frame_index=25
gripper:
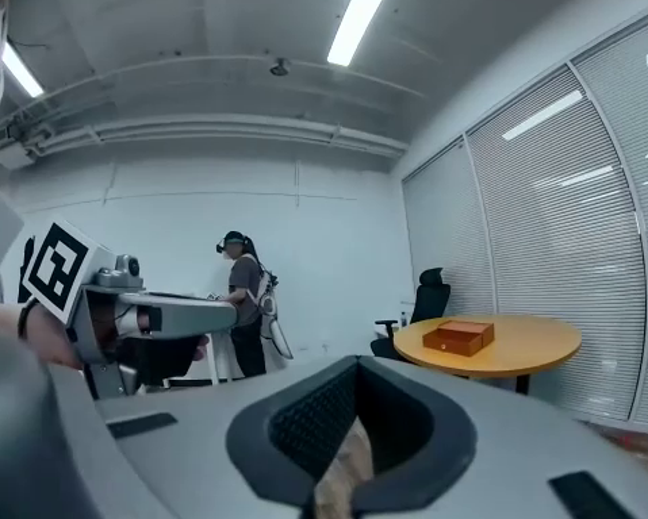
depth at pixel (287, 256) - 2.43m
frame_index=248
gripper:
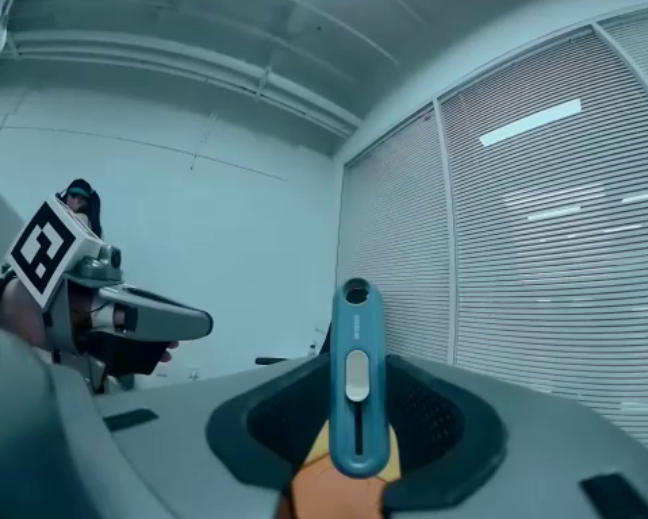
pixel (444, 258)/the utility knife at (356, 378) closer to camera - The utility knife at (356, 378)
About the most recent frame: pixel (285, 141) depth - 2.06m
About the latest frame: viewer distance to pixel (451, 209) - 0.90m
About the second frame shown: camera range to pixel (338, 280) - 1.82m
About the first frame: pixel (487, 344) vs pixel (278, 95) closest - Pixel (487, 344)
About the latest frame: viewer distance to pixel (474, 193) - 0.80m
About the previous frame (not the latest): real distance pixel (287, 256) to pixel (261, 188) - 0.90m
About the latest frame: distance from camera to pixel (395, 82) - 1.41m
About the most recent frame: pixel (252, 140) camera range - 1.91m
